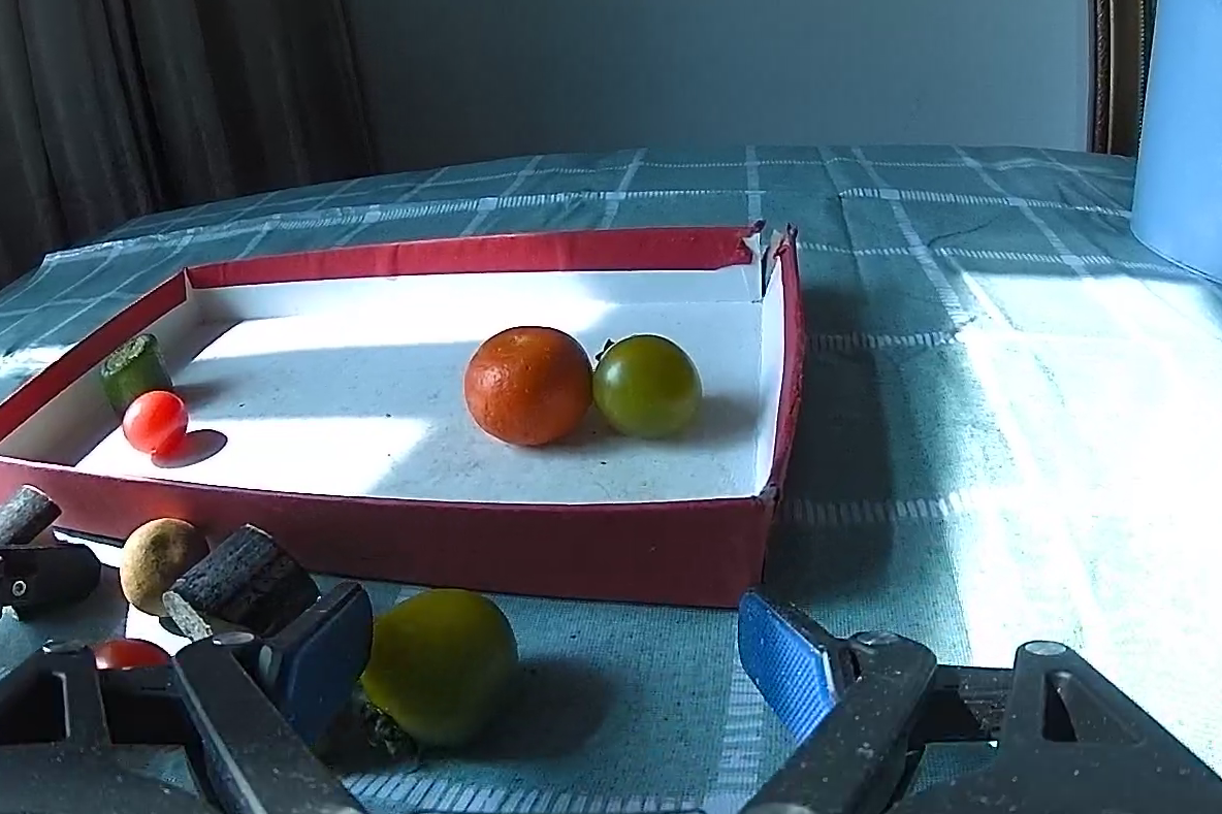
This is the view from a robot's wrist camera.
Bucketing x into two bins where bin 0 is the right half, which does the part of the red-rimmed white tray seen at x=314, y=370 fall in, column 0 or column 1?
Column 1
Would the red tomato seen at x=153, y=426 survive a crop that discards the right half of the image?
Yes
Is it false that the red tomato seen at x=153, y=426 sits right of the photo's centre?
Yes
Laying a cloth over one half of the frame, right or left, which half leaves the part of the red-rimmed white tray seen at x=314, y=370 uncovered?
Right
